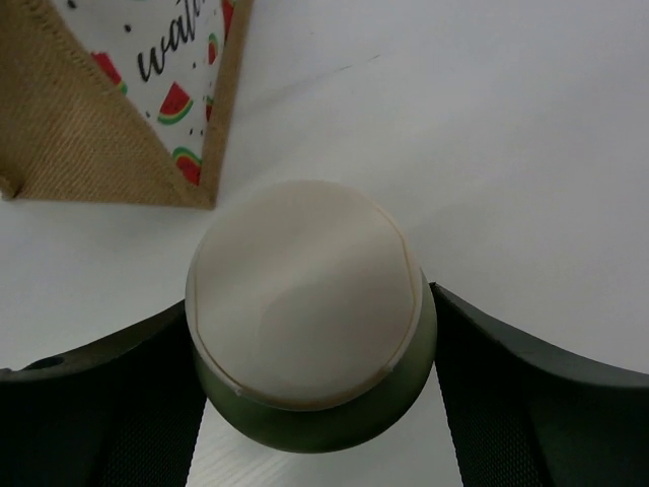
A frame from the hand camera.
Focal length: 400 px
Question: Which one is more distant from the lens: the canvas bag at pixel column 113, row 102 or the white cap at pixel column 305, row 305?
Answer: canvas bag

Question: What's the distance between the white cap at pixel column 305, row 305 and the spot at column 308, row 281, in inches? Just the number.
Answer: 0.2

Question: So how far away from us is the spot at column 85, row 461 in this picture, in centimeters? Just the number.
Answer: 6.9

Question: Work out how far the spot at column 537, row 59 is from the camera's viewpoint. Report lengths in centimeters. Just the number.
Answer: 31.6

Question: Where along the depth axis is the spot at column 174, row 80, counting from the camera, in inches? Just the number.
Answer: 8.5

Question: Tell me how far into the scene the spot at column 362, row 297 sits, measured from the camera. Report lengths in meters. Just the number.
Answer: 0.088

